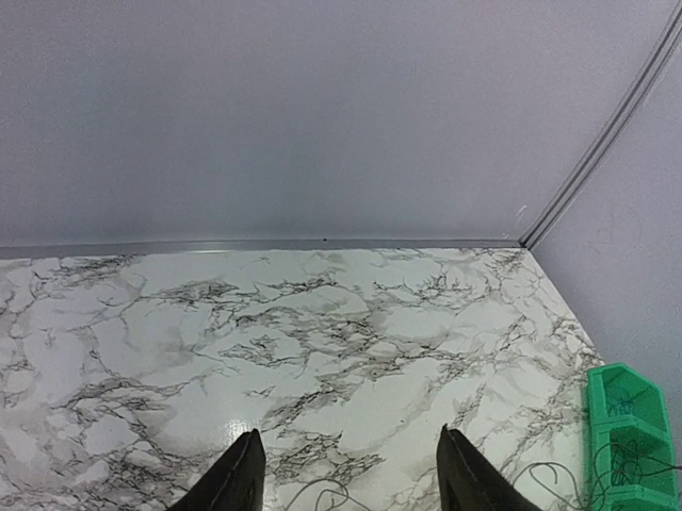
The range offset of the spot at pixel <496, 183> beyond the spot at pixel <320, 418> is 10.2 in.
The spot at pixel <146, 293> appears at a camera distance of 15.7 in.
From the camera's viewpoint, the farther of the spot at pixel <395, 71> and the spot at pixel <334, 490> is the spot at pixel <395, 71>.
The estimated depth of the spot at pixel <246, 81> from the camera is 13.8 in.
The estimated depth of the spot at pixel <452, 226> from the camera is 26.9 in.
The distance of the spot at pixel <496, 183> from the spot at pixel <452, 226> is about 4.8 in.
